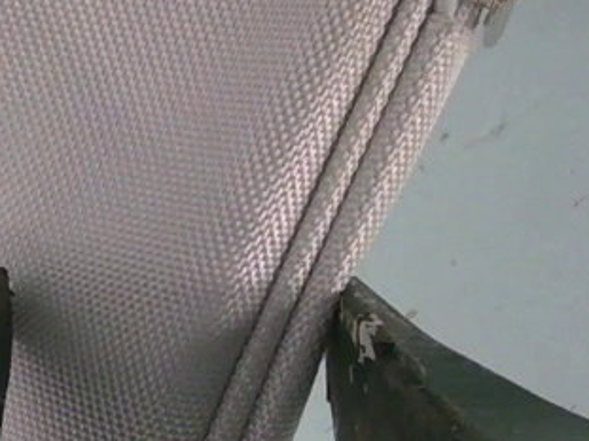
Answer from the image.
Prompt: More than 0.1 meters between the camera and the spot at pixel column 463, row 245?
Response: Yes.

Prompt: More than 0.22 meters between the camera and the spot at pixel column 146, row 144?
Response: No.

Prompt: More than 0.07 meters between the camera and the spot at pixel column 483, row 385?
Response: Yes.

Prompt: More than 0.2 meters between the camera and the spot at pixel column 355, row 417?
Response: No.

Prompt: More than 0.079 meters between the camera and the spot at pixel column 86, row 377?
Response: Yes.

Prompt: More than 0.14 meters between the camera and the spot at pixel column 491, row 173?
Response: Yes.

